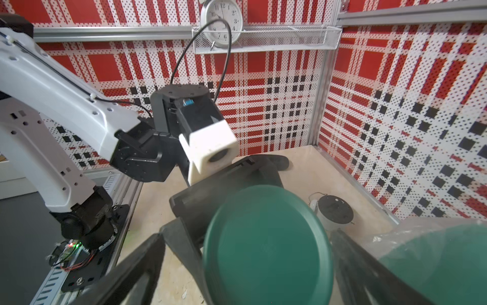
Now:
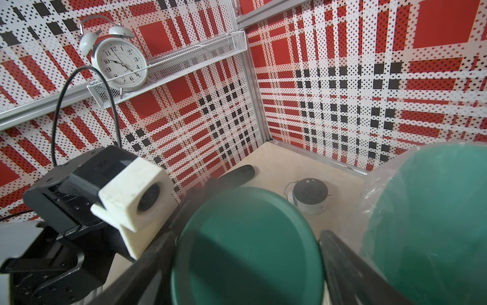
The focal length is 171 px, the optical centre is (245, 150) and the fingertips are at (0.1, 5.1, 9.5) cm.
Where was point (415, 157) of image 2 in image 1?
[470, 228]
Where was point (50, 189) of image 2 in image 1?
[170, 99]
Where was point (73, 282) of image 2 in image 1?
[148, 168]
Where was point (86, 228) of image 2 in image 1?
[172, 138]
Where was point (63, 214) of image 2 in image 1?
[165, 120]
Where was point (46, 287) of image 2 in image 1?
[134, 161]
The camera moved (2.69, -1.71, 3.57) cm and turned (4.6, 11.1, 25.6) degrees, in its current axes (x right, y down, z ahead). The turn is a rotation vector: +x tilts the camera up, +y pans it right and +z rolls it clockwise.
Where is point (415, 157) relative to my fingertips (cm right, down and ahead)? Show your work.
Match in image 1: (470, 228)
Lens distortion: small, but non-square pixels can throw off triangulation
Depth by eye ≈ 18.3 cm
Right of the camera = (x - centre x) · depth / focal length = (415 - 245) · 18.3 / 171 = 18.2 cm
Down from the camera = (y - centre y) · depth / focal length = (157 - 150) · 18.3 / 171 = 0.7 cm
Offset = (right, down, depth) - fingertips = (18.2, 0.7, 18.3) - (0.1, 5.1, 9.5) = (18.1, -4.4, 8.8) cm
Between the fingers? no
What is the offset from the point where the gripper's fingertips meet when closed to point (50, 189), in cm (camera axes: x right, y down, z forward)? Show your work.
Match in image 1: (170, 99)
Lens distortion: small
Without the rotation = (170, 99) rotated by (-4.6, -11.1, -25.6) degrees = (115, 157)
Disparity in x = 115 - 50 = 65 px
Pixels from centre = 115 - 245 = -130 px
Depth = (focal length · move right - pixels from centre · move ahead) / disparity = (171 · 2.69 - (-130) · 3.57) / 65 = (459.99 - (-464.1)) / 65 = 924.09 / 65 = 14.2 cm
Right of the camera ≈ -16.3 cm
Down from the camera ≈ 3.1 cm
Offset = (right, down, depth) - fingertips = (-16.3, 3.1, 14.2) - (0.1, 5.1, 9.5) = (-16.4, -2.0, 4.7) cm
Between the fingers? no
